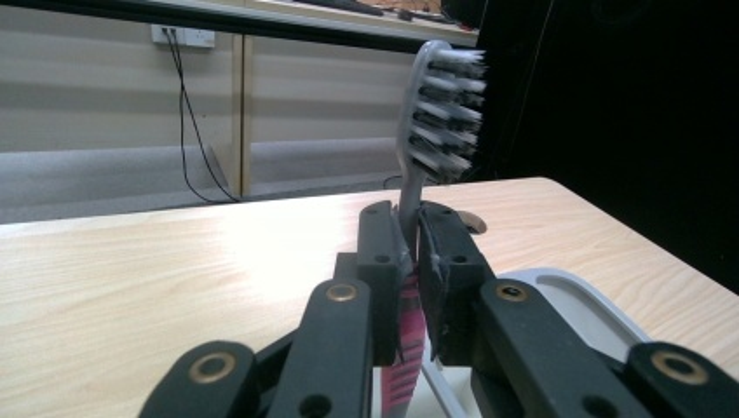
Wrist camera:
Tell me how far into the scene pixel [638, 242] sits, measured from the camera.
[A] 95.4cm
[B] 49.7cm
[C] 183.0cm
B
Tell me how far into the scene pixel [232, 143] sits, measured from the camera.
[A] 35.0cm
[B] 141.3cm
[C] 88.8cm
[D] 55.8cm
B
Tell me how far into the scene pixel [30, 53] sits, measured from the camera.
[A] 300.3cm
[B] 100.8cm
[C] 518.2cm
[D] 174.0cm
B
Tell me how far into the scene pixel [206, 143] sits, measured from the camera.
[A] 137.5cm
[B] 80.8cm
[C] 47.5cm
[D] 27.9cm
A
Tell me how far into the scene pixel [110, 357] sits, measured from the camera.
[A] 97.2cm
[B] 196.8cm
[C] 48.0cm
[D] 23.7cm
D
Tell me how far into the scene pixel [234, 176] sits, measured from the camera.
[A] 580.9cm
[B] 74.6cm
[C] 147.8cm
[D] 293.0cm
C
